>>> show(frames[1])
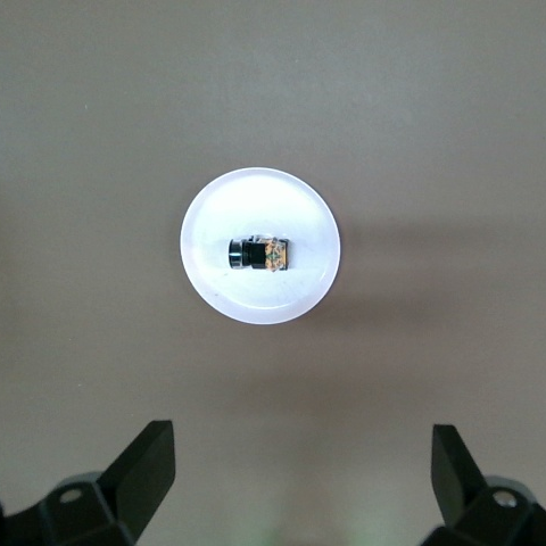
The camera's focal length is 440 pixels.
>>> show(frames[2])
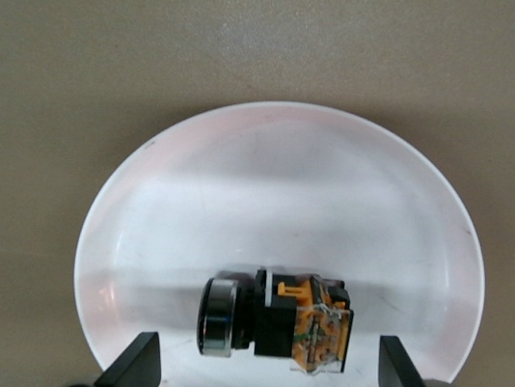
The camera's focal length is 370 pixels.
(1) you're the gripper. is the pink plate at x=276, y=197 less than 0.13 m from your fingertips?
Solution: yep
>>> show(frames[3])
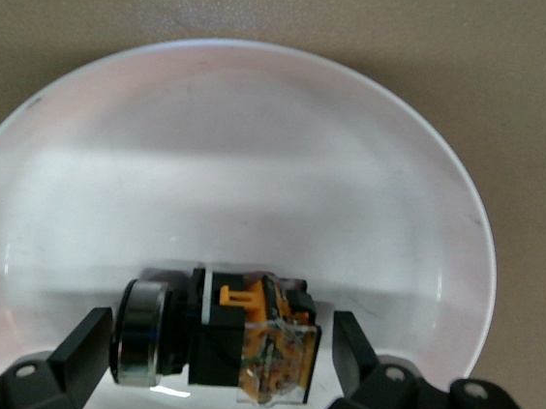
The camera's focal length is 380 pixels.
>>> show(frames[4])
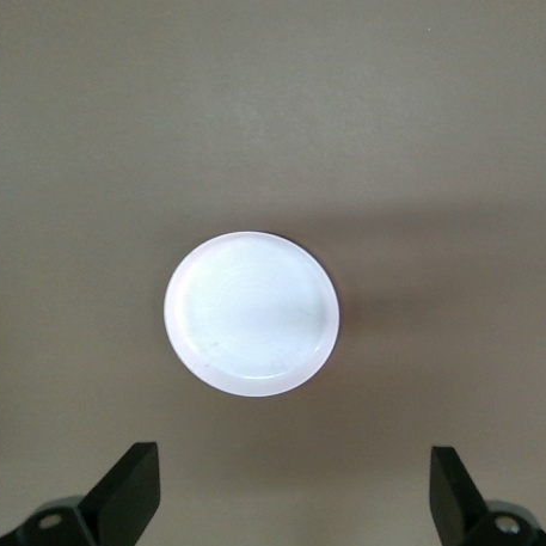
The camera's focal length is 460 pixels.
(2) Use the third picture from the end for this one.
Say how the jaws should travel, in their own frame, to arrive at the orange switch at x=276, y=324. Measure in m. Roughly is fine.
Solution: 0.00 m right; 0.01 m up; 0.00 m back
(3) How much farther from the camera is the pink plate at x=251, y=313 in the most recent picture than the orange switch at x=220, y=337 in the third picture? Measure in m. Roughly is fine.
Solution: 0.39 m
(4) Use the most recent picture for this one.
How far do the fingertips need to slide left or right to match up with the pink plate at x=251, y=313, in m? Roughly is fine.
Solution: 0.07 m left
